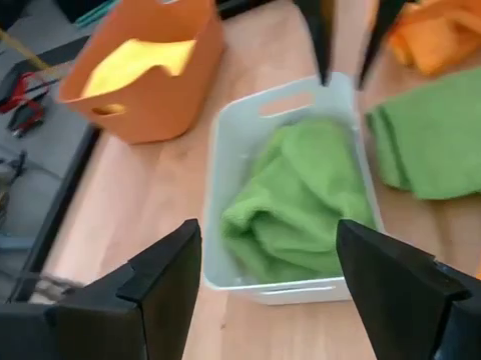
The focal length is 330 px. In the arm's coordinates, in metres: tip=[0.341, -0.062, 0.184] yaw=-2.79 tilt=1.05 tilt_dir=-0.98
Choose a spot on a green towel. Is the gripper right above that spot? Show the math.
Green towel: at (303, 191)
Where the gripper would land: (347, 349)
Error right in the picture ≈ -0.008 m
Error up in the picture ≈ 0.116 m
Picture right, in the arm's axes = (cos(yaw), sin(yaw)) = (cos(-2.79), sin(-2.79)) = (-0.939, -0.344)
Picture up, in the arm's axes = (-sin(yaw), cos(yaw)) = (0.344, -0.939)
Move = error right * picture right + error up * picture up = -0.008 * (-0.939, -0.344) + 0.116 * (0.344, -0.939) = (0.047, -0.106) m
Target = tip + move = (0.341, -0.062) + (0.047, -0.106) = (0.388, -0.168) m
Distance to move = sqrt(0.047^2 + (-0.106)^2) = 0.116 m
Lined up (within 0.02 m)? 0.116 >= 0.02, so no
